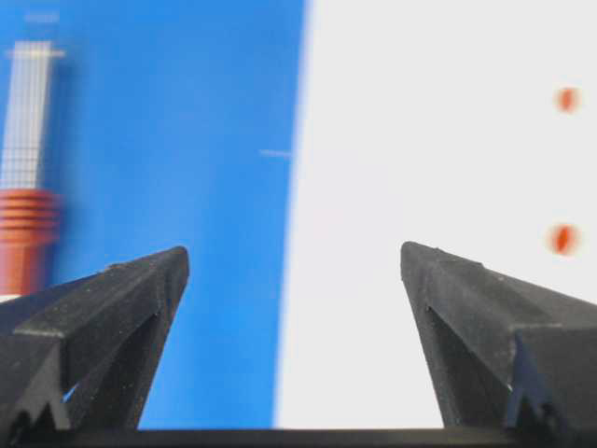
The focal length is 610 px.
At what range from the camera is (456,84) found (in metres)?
0.281

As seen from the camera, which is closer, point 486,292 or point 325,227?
point 486,292

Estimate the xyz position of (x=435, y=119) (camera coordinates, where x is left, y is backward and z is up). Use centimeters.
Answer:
(-6.4, -27.9, 5.2)

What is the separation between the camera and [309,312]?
0.879 ft

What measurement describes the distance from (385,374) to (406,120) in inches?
4.52

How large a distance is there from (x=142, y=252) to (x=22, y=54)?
0.376 feet

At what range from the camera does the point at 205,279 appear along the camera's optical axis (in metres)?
0.272

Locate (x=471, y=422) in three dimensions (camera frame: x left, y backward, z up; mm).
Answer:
(-35, -120, -38)

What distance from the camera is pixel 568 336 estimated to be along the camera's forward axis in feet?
0.282

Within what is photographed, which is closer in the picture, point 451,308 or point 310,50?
point 451,308

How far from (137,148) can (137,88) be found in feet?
0.097

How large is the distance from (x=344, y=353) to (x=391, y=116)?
11.0 centimetres

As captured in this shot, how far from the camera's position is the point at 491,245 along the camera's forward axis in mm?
268

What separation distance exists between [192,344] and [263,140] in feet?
0.322

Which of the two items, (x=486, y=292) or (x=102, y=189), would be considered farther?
(x=102, y=189)

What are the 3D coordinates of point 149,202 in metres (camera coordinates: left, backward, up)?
(0.067, -0.279, 0.014)

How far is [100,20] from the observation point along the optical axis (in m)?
0.292

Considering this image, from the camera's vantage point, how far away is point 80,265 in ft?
0.904

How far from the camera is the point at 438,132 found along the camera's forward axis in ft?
0.912

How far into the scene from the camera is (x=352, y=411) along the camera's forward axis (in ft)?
0.853

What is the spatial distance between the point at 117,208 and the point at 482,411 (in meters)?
0.204
